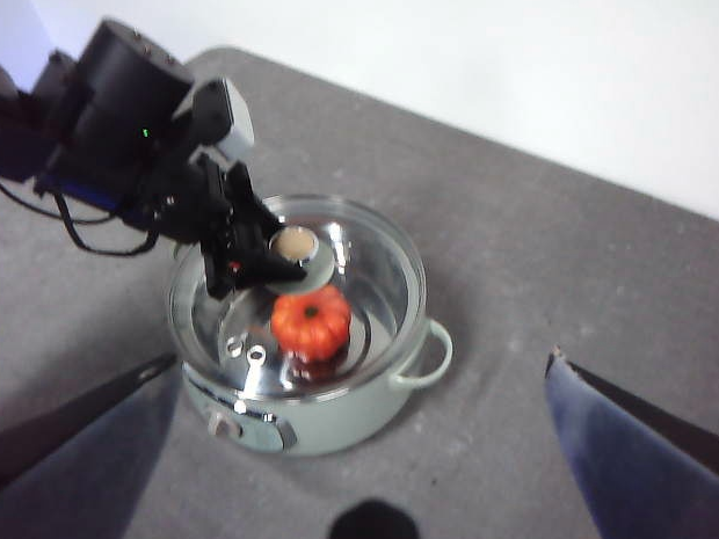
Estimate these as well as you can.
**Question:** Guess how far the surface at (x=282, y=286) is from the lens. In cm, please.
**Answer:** 45.4

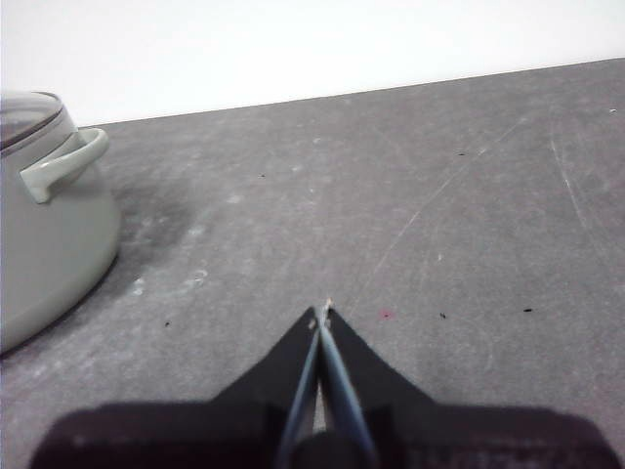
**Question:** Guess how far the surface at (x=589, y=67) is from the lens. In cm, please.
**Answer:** 65.6

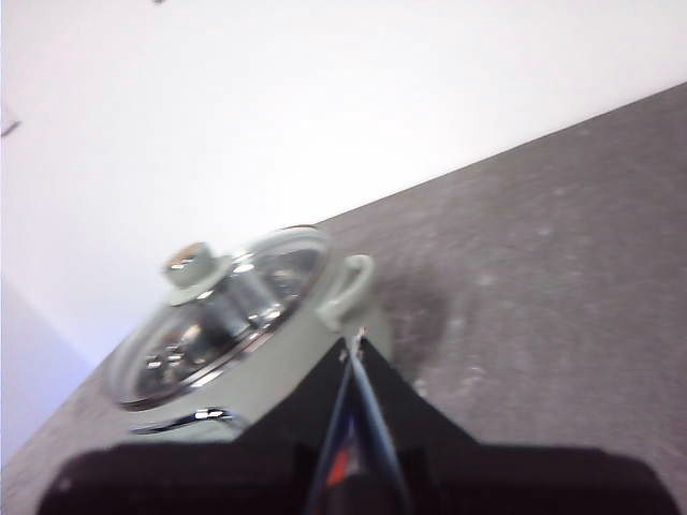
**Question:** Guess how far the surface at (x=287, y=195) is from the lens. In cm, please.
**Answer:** 94.7

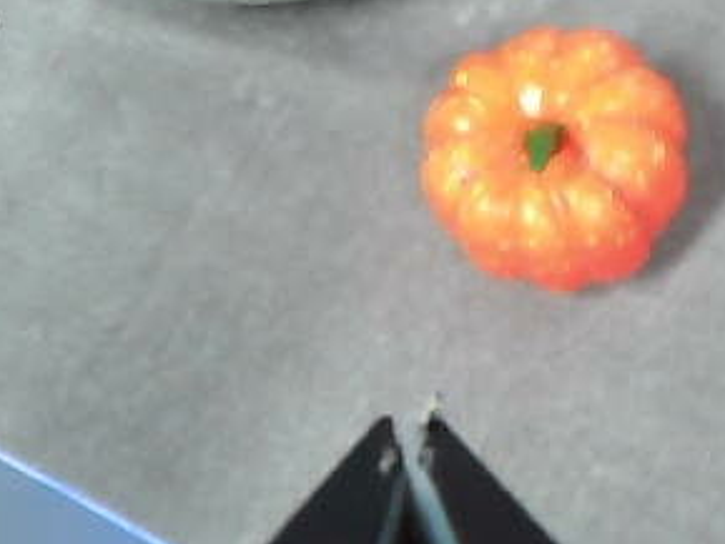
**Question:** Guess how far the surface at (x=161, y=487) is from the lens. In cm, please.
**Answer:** 39.1

